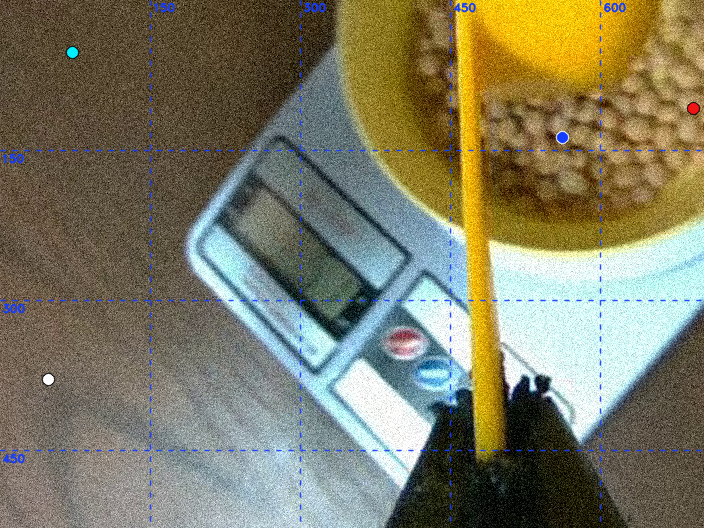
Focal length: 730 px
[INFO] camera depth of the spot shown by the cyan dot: 33 centimetres.
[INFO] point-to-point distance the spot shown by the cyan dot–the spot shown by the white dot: 14 centimetres.
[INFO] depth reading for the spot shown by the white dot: 32 centimetres.
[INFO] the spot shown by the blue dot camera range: 20 centimetres.
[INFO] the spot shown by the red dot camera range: 19 centimetres.
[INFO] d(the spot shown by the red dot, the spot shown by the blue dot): 4 centimetres.
